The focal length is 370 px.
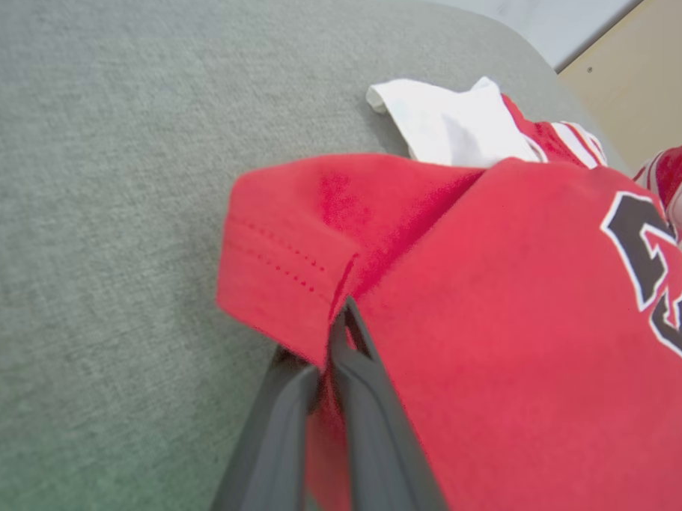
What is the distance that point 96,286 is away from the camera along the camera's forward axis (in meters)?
0.094

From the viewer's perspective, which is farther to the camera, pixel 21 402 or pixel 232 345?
pixel 232 345

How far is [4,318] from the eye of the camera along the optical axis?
8.0 cm

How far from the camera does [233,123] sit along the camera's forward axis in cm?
13.7

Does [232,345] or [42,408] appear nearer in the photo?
[42,408]

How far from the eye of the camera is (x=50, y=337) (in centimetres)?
8.3

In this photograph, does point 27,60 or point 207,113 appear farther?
point 207,113

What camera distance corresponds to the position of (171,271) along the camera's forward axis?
106mm

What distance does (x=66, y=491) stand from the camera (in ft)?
0.236

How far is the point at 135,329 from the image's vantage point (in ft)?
0.309

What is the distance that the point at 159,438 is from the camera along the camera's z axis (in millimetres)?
86

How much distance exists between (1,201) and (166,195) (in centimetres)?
4.3

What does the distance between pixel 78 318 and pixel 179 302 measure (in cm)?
2.5

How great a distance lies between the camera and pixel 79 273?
3.68 inches

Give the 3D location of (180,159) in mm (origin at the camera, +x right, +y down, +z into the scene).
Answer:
(-55, -33, 121)

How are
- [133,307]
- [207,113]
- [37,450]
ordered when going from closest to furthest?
[37,450], [133,307], [207,113]

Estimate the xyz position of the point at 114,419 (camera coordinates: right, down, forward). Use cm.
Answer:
(-5.3, 3.9, 8.2)

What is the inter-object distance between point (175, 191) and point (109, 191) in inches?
0.76

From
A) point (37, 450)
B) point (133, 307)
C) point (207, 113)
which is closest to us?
point (37, 450)

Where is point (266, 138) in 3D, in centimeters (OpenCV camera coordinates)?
(-2.9, -4.6, 14.2)

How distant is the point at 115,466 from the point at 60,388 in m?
0.022
